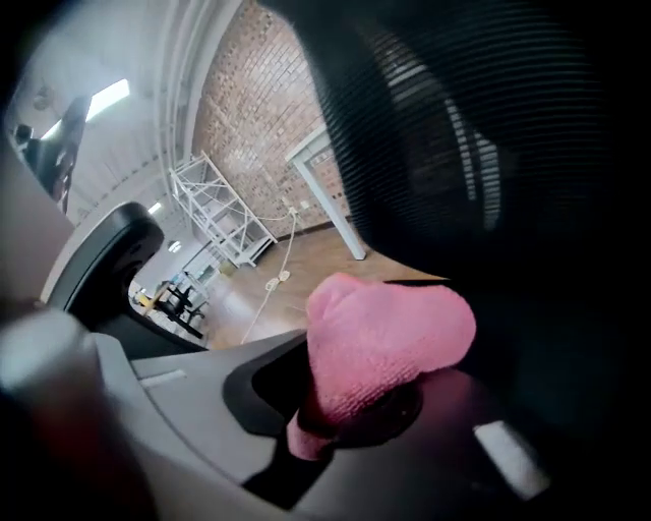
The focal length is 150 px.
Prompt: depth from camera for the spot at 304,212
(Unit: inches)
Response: 67.8 inches

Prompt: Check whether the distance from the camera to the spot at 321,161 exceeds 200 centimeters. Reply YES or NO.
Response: NO

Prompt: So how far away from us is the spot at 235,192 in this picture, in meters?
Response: 2.054 meters

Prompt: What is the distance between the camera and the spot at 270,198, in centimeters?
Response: 183.2 centimeters

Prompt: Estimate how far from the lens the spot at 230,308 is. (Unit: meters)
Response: 1.603 meters

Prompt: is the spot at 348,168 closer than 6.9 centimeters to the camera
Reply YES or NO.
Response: NO

